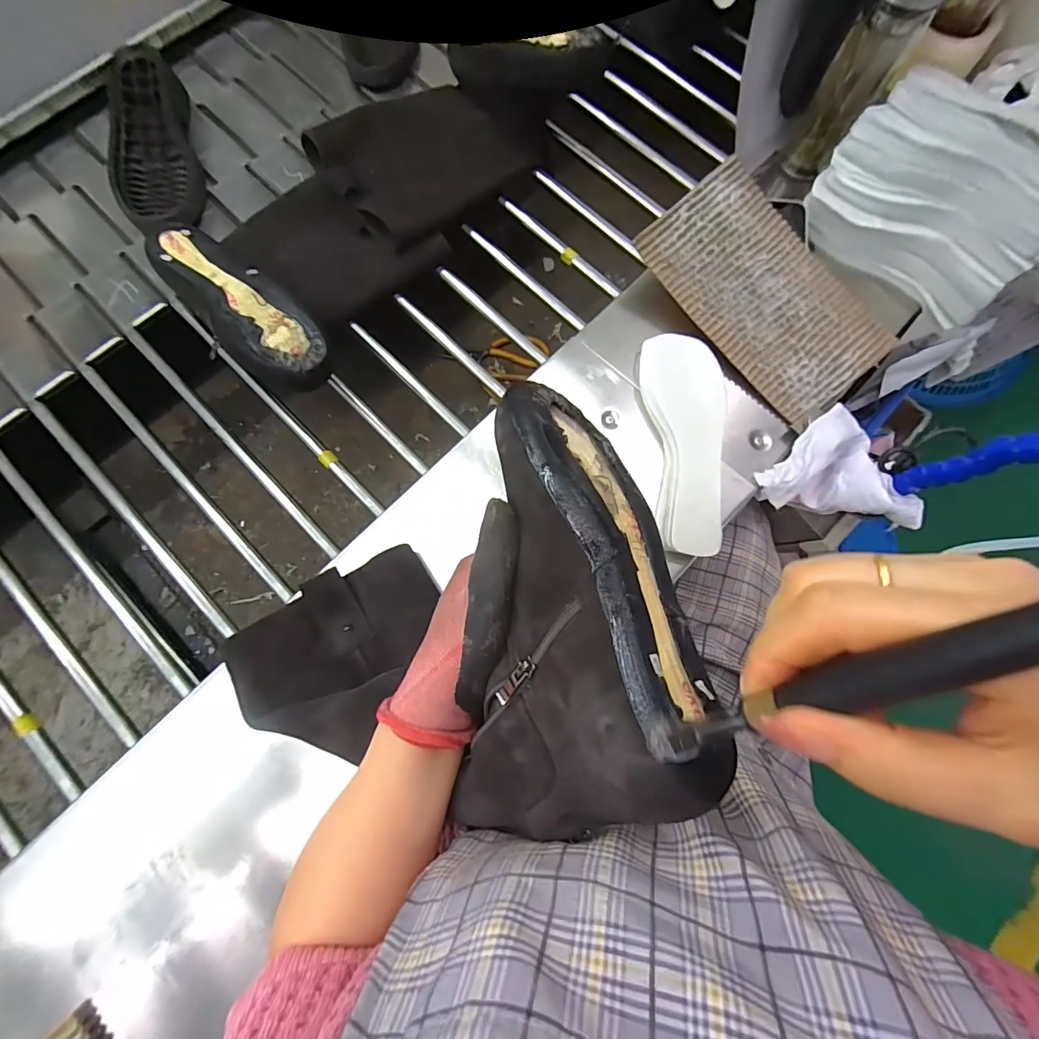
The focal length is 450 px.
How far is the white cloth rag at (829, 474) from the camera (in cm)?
44.4
